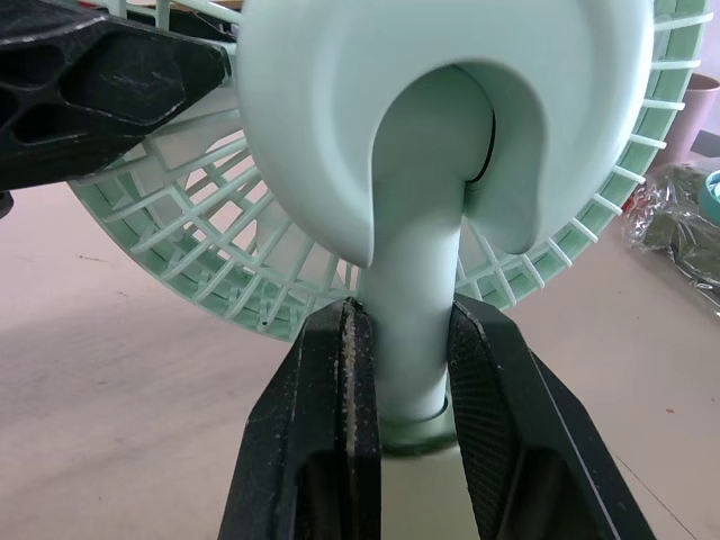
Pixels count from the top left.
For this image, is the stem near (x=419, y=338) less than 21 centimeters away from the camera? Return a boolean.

True

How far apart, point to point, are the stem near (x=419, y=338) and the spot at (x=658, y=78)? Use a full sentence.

The spot at (x=658, y=78) lies at a distance from the stem near (x=419, y=338) of about 8.5 centimeters.

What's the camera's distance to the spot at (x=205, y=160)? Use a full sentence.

The distance between the lens and the spot at (x=205, y=160) is 10.0 centimeters.

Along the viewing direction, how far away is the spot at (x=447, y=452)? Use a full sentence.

The estimated depth of the spot at (x=447, y=452) from the camera is 9.5 centimeters.

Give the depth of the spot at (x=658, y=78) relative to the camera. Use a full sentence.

Measured from the camera, the spot at (x=658, y=78) is 10.3 centimeters away.

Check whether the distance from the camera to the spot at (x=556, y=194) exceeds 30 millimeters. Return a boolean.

True

